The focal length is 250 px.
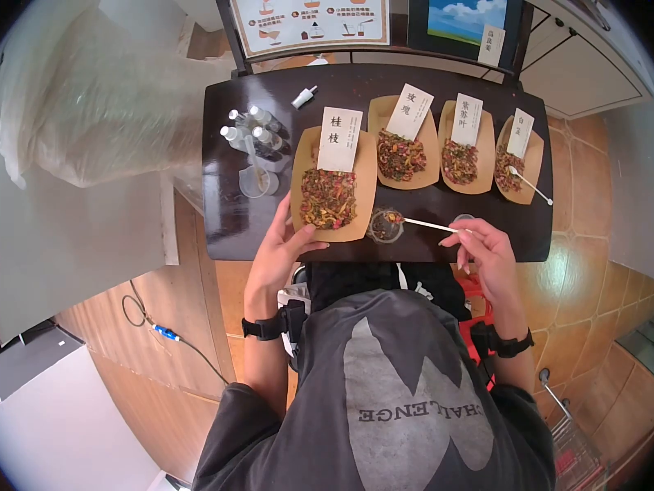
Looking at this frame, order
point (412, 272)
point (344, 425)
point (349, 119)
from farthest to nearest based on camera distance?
point (412, 272) → point (349, 119) → point (344, 425)

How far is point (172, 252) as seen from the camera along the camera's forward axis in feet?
3.75

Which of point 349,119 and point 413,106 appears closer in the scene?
point 349,119

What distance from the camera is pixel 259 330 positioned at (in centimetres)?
34.8

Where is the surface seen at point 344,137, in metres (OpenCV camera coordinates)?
(0.026, -0.156, 0.339)

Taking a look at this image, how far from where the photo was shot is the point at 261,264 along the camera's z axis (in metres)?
0.33

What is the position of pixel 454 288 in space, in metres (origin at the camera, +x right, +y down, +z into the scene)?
(0.283, 0.092, 0.498)

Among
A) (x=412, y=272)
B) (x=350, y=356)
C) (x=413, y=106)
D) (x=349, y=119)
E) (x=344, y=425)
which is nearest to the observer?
(x=344, y=425)

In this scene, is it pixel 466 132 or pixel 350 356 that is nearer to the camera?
pixel 350 356

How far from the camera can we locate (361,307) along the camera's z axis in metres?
0.39

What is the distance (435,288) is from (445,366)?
23.3cm

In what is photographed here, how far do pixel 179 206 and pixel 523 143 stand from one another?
1342mm

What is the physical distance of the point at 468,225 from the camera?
0.980 feet

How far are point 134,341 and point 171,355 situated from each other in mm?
394

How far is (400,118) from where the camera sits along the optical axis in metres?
0.39

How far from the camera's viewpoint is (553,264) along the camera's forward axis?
0.91 metres

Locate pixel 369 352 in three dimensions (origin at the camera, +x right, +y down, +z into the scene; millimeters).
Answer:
(55, 135, 294)

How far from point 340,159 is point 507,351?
0.38 meters

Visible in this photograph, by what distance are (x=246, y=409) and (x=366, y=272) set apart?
320 mm

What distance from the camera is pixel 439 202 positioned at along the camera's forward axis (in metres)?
0.51

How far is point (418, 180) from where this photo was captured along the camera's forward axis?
40.9 cm

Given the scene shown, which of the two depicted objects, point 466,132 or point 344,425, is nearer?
point 344,425

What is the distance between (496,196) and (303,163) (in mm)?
367
